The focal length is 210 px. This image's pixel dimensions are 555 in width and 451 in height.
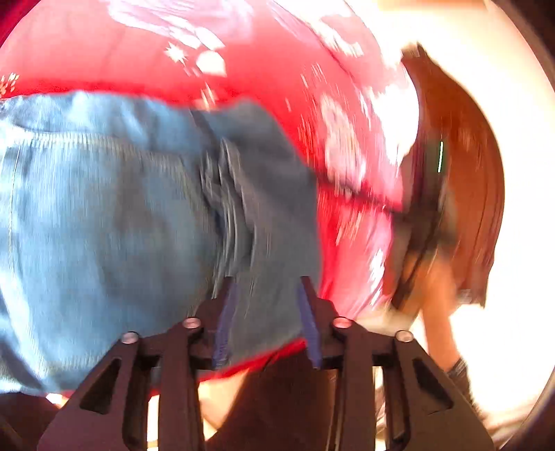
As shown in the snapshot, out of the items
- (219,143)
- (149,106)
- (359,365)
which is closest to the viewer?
(359,365)

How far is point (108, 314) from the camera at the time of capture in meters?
0.090

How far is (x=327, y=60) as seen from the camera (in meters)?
0.436

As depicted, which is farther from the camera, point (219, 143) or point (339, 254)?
point (339, 254)

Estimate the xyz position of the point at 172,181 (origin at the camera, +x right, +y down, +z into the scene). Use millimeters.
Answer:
(-63, -31, 131)

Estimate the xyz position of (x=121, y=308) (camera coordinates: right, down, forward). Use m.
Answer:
(-0.085, 0.048, 0.097)

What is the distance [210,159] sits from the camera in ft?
0.517

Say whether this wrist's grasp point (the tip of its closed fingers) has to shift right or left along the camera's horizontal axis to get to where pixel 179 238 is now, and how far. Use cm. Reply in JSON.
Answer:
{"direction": "left", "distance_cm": 5.6}

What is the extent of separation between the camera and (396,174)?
872mm

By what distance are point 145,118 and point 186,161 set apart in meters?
0.045

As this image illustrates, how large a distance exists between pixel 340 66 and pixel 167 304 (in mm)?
736

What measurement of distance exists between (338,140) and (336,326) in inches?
15.67

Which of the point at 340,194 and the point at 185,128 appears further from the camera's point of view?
the point at 340,194

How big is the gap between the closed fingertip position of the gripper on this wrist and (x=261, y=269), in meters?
0.051

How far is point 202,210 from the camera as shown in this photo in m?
0.148

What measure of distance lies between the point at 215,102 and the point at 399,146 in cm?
107.7

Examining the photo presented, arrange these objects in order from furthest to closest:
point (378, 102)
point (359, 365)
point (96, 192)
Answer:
point (378, 102)
point (96, 192)
point (359, 365)

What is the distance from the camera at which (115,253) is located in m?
0.098

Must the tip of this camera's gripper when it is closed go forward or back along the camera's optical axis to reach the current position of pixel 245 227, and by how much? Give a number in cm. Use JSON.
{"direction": "forward", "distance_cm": 3.9}

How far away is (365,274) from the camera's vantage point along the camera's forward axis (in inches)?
18.24

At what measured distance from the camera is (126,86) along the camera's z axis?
123 millimetres

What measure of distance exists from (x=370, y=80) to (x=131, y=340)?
31.33 inches

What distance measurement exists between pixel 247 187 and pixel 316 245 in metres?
0.122

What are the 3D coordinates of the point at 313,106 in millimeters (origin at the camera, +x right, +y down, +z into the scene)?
(83, -215, 332)

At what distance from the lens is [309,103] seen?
0.321 metres

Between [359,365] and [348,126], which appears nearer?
[359,365]

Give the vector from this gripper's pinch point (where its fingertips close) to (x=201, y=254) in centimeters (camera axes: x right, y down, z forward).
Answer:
(-4.5, -1.6, 1.2)
